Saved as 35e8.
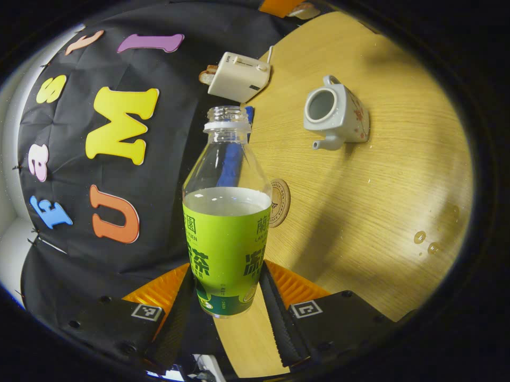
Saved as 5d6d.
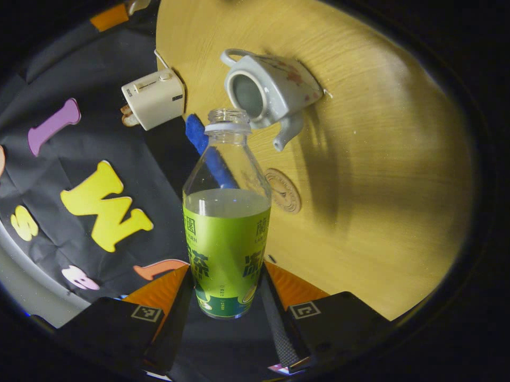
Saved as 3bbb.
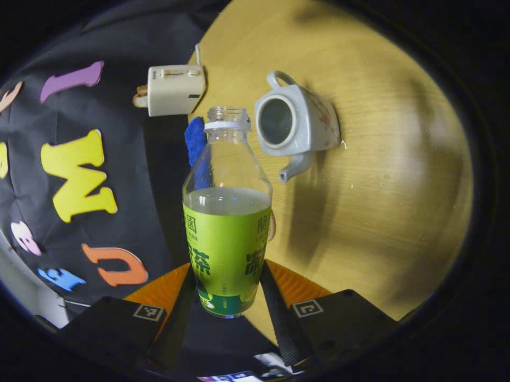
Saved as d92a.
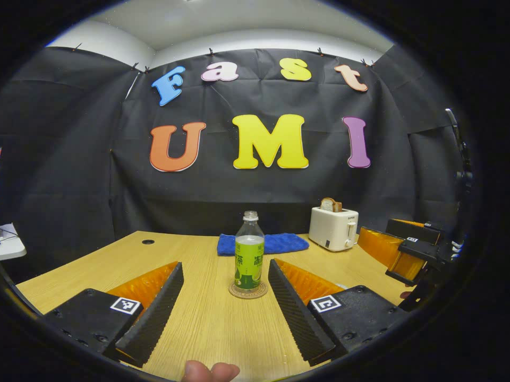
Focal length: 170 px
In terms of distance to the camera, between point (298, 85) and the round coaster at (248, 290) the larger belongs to point (298, 85).
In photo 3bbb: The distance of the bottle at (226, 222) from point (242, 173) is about three centimetres.
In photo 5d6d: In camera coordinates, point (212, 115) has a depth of ten centimetres.
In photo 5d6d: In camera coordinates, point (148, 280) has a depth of fifty-eight centimetres.
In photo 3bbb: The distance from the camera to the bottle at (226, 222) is nine centimetres.
